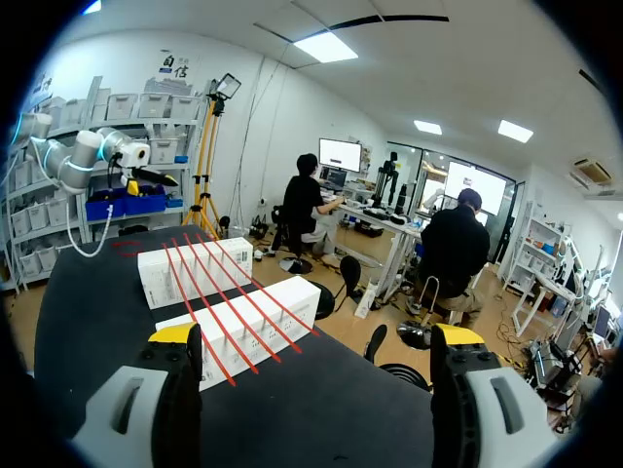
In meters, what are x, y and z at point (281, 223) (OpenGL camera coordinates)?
(-0.322, 0.138, -1.875)

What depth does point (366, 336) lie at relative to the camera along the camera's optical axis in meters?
1.412

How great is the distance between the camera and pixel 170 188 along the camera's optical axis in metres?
1.852

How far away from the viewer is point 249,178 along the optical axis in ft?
8.961

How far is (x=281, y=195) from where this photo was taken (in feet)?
10.914

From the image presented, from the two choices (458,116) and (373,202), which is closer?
(373,202)

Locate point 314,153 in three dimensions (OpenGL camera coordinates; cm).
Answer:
(-3.3, 155.4, -352.8)

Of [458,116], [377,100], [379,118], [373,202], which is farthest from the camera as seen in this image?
[379,118]

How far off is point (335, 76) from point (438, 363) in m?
3.621

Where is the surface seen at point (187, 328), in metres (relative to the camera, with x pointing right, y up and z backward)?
(-0.060, -0.041, -0.075)

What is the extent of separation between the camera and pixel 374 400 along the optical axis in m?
0.256

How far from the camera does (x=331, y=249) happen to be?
2260 mm

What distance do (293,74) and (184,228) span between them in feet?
10.101

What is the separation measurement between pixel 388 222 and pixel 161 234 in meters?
1.658

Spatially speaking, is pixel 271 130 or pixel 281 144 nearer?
pixel 271 130

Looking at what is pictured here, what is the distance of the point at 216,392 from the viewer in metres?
0.220

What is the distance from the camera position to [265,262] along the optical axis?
7.031 ft

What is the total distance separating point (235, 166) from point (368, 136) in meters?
3.648

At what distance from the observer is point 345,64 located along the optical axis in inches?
81.25

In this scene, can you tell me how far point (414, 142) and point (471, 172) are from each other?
433.7 centimetres

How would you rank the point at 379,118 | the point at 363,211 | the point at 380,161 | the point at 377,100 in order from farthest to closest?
the point at 380,161
the point at 379,118
the point at 377,100
the point at 363,211

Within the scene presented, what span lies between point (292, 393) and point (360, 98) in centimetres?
439.1

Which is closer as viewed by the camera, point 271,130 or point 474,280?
point 474,280
